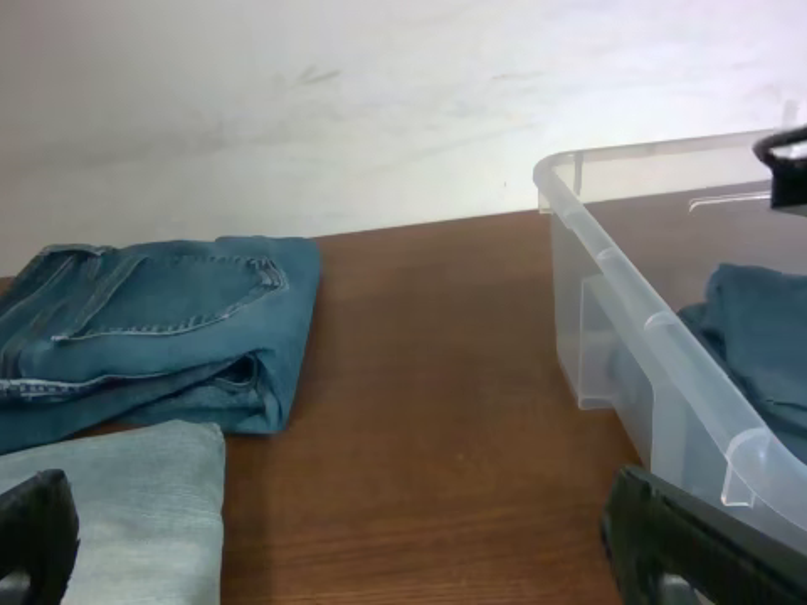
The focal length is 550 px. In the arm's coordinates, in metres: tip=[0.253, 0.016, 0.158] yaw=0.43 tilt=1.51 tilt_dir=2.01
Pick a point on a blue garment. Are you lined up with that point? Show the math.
Blue garment: at (147, 335)
Going straight down, the gripper lands: below the image
Error right in the image ≈ -0.152 m
Error up in the image ≈ 0.245 m
Image right, in the arm's axes = (cos(yaw), sin(yaw)) = (cos(0.43), sin(0.43)) = (0.909, 0.417)
Image up, in the arm's axes = (-sin(yaw), cos(yaw)) = (-0.417, 0.909)
Move = error right × image right + error up × image up = -0.152 × (0.909, 0.417) + 0.245 × (-0.417, 0.909) = (-0.240, 0.159) m
Target = tip + move = (0.253, 0.016) + (-0.240, 0.159) = (0.013, 0.175) m
Length of the move = √((-0.240)² + 0.159²) = 0.288 m
Lined up (within 0.02 m)? 0.288 ≥ 0.02, so no
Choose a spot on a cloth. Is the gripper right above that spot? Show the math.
Cloth: at (147, 471)
Going straight down, the gripper lands: below the image
Error right in the image ≈ -0.121 m
Error up in the image ≈ 0.135 m
Image right, in the arm's axes = (cos(yaw), sin(yaw)) = (cos(0.43), sin(0.43)) = (0.909, 0.417)
Image up, in the arm's axes = (-sin(yaw), cos(yaw)) = (-0.417, 0.909)
Move = error right × image right + error up × image up = -0.121 × (0.909, 0.417) + 0.135 × (-0.417, 0.909) = (-0.166, 0.072) m
Target = tip + move = (0.253, 0.016) + (-0.166, 0.072) = (0.087, 0.088) m
Length of the move = √((-0.166)² + 0.072²) = 0.181 m
Lined up (within 0.02 m)? 0.181 ≥ 0.02, so no
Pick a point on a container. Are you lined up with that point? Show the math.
Container: at (658, 210)
Going straight down, the gripper lands: below the image
Error right in the image ≈ 0.190 m
Error up in the image ≈ 0.264 m
Image right, in the arm's axes = (cos(yaw), sin(yaw)) = (cos(0.43), sin(0.43)) = (0.909, 0.417)
Image up, in the arm's axes = (-sin(yaw), cos(yaw)) = (-0.417, 0.909)
Move = error right × image right + error up × image up = 0.190 × (0.909, 0.417) + 0.264 × (-0.417, 0.909) = (0.063, 0.319) m
Target = tip + move = (0.253, 0.016) + (0.063, 0.319) = (0.316, 0.335) m
Length of the move = √(0.063² + 0.319²) = 0.325 m
Lined up (within 0.02 m)? 0.325 ≥ 0.02, so no
